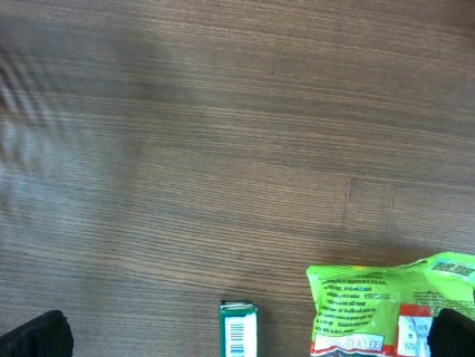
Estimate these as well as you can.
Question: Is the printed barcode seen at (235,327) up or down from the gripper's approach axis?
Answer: Down.

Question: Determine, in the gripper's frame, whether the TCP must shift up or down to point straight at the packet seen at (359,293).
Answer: Down.

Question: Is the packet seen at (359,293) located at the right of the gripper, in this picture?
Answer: Yes.

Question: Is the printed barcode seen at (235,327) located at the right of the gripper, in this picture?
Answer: No.

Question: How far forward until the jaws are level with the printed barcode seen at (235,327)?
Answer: 0.101 m.

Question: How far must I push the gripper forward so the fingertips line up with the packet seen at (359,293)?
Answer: 0.118 m.

